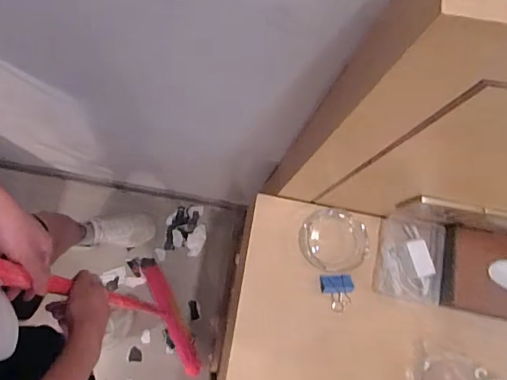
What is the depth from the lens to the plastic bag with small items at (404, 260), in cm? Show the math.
Edges: (416, 220), (404, 299)
True size parallel to the image plane ≈ 12.8 cm
Size in pixels = √((416 − 404)² + (299 − 220)²) = 80 px
Focal length ≈ 430 px
Depth = focal length × true size / size in pixels = 430 × 12.8 / 80 = 68.8 cm
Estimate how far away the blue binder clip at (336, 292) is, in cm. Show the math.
Edges: (337, 274), (337, 311)
True size parallel to the image plane ≈ 6.1 cm
Size in pixels = 311 − 274 = 37 px
Depth = focal length × true size / size in pixels = 430 × 6.1 / 37 = 70.9 cm
